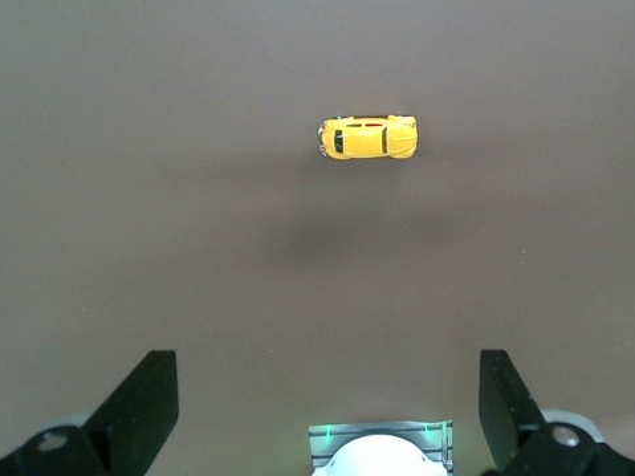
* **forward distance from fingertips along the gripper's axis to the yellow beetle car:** 39.8 centimetres
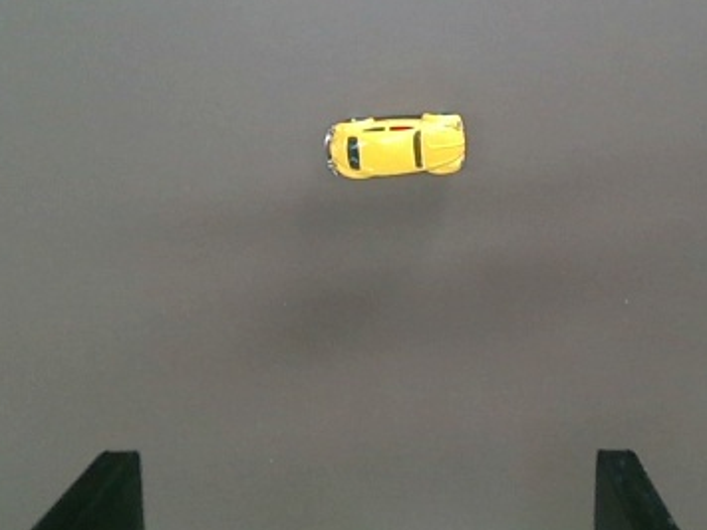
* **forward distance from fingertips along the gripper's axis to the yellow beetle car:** 43.1 centimetres
